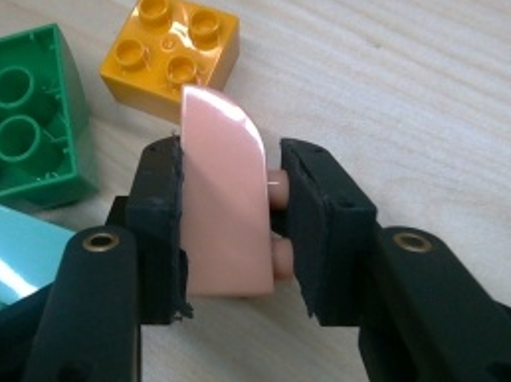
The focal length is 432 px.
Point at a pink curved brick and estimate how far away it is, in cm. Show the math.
Location: (224, 195)
Edge pixels: (227, 99), (227, 296)
Size in pixels = 296 − 99 = 197 px
Actual size ≈ 4.2 cm
Depth = focal length × actual size / size in pixels = 432 × 4.2 / 197 = 9.2 cm
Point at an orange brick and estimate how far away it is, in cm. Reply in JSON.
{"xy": [173, 50], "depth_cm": 12.4}
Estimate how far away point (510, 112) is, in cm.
12.7
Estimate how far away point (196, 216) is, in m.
0.090
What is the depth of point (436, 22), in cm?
14.0
